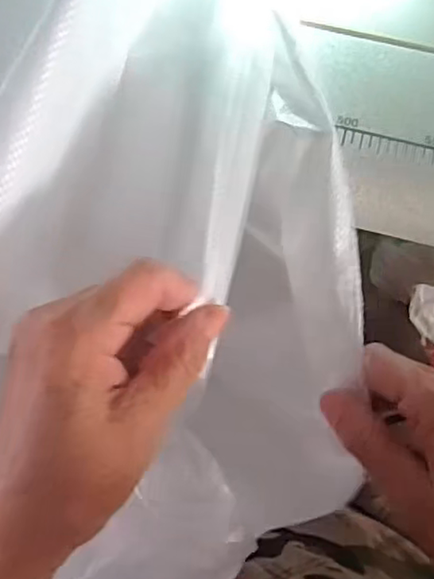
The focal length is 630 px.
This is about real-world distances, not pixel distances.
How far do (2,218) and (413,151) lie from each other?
215 mm

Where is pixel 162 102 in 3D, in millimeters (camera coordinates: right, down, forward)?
(-28, -98, 326)

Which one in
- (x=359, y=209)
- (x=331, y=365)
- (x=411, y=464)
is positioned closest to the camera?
(x=411, y=464)

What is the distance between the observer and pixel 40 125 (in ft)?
0.896

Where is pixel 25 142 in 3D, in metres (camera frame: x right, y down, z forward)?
(-0.081, -0.062, 0.268)

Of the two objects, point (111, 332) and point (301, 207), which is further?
point (301, 207)

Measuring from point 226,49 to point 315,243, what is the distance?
11.9 cm

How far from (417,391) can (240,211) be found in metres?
0.113

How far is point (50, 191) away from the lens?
0.298 m

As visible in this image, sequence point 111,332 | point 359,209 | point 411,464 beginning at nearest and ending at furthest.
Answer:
point 111,332
point 411,464
point 359,209

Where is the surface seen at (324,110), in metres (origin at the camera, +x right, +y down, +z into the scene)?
(0.055, -0.092, 0.312)

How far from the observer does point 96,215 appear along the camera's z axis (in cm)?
31.9

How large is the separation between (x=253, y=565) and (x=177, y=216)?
19.1 cm

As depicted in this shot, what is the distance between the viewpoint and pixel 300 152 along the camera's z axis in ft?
1.022

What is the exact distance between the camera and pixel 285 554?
13.89 inches

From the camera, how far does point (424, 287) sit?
0.491m

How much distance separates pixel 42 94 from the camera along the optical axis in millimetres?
272

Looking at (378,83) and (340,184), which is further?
(378,83)

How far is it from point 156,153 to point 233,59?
0.068 metres

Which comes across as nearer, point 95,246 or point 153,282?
point 153,282

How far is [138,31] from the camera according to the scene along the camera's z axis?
0.330 meters

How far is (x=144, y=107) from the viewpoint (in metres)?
0.325

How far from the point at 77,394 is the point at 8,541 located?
57 mm
